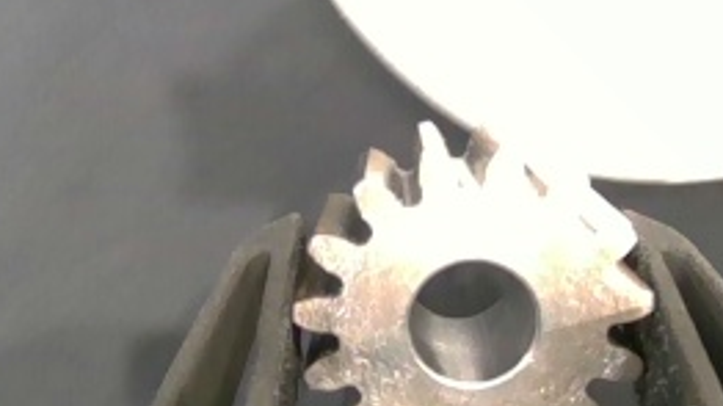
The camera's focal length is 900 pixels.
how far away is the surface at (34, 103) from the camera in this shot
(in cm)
16.5 centimeters
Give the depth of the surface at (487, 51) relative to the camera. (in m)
0.152 meters
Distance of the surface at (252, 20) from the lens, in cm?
16.1 centimeters
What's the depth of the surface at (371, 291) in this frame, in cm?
9.9 centimeters
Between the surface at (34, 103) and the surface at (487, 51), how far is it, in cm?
8.1 centimeters
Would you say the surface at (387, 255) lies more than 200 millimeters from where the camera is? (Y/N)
N
